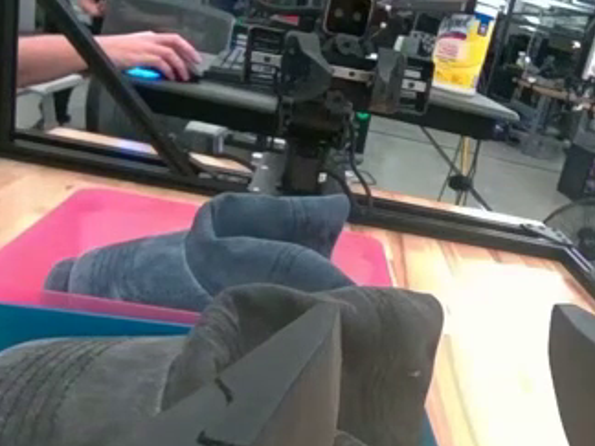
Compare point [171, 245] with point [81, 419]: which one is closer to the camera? point [81, 419]
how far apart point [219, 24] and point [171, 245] approx. 181.6 centimeters
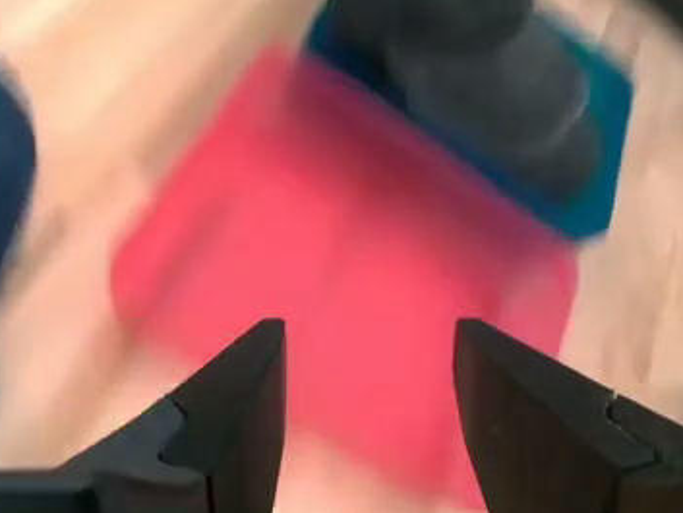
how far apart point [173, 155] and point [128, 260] approx. 7.8 centimeters
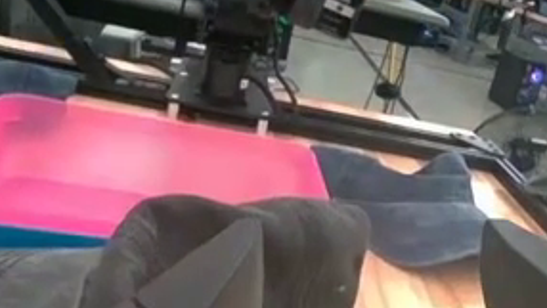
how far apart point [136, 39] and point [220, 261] approx. 100.5 centimeters
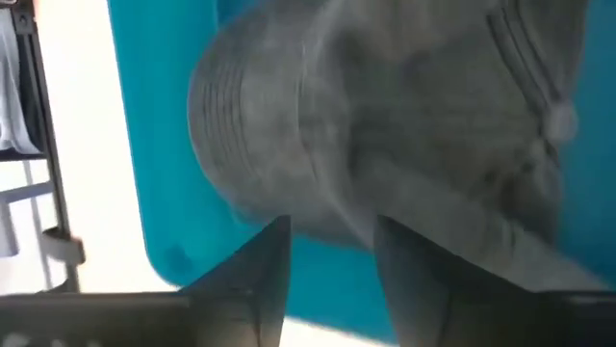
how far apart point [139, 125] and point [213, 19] approx. 8.4 centimeters
